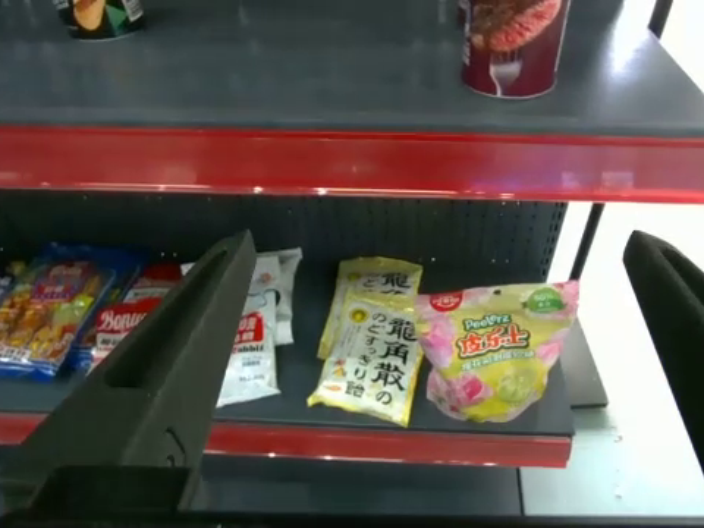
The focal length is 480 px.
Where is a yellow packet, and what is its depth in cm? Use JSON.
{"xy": [374, 361], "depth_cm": 64.0}
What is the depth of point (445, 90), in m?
0.33
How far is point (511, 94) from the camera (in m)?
0.31
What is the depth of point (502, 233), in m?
0.76
